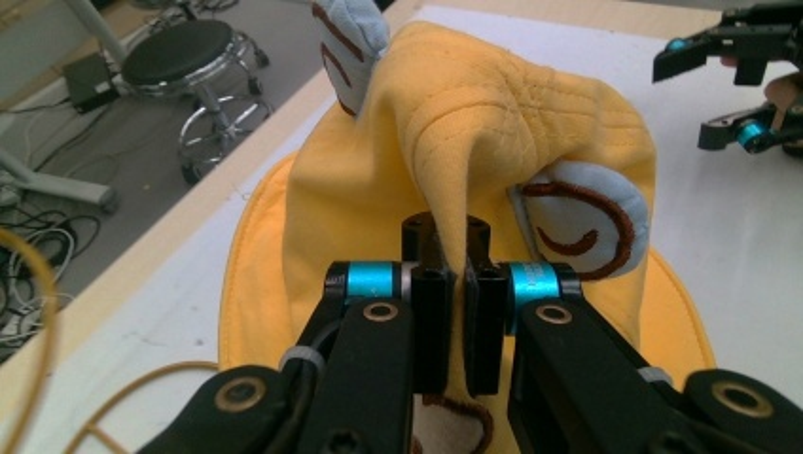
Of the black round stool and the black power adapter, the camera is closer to the black round stool.
